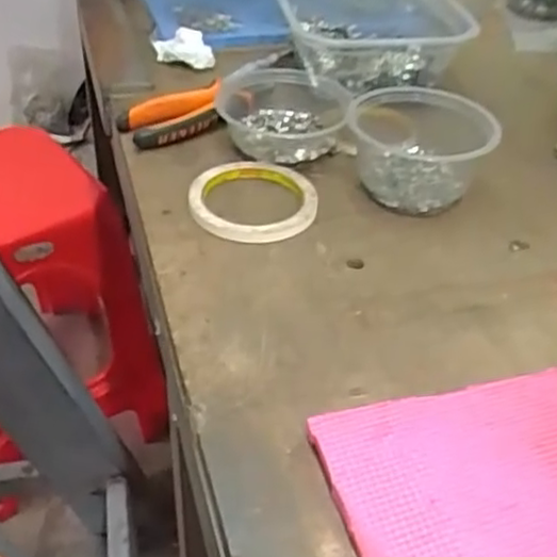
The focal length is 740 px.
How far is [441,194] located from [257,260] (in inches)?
6.32

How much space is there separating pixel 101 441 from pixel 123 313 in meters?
0.369

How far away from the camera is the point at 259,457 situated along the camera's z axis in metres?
0.398

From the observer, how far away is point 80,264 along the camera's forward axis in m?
0.997

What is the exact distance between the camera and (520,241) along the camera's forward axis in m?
0.561

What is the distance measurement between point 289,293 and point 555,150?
0.309 m

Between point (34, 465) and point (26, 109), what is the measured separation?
913 mm

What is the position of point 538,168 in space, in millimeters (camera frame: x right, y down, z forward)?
(229, -97, 652)

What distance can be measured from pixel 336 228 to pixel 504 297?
13.3 centimetres

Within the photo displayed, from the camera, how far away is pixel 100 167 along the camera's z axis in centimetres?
113.6

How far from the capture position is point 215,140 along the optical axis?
0.634 metres

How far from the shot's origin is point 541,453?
395mm

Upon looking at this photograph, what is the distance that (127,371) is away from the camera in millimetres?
1370

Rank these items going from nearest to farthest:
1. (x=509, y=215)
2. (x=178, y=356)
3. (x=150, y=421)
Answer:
(x=178, y=356) → (x=509, y=215) → (x=150, y=421)

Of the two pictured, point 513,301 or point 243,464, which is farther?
point 513,301

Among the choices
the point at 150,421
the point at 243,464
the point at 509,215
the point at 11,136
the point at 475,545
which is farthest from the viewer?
the point at 150,421

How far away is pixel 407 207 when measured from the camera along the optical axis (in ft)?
1.884

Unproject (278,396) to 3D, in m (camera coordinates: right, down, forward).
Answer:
(0.000, 0.069, 0.435)

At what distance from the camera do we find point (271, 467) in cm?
39.2

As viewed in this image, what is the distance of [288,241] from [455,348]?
5.74 inches

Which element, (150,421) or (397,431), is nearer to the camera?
(397,431)

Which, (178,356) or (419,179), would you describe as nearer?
(178,356)

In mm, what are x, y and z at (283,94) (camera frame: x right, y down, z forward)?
(5, -167, 674)
